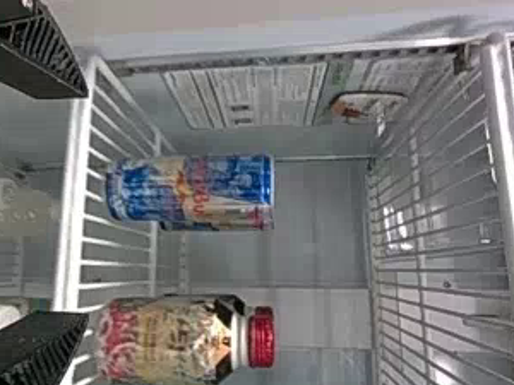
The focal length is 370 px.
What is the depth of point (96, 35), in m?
0.27
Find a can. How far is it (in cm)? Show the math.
Position in the image: (208, 192)
Opposite edges: (105, 196), (273, 191)
Size in pixels = √((273 − 105)² + (196 − 191)²) = 168 px
Physical size ≈ 13.1 cm
Depth = focal length × physical size / size in pixels = 370 × 13.1 / 168 = 28.9 cm
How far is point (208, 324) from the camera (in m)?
0.27
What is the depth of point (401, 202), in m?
0.43
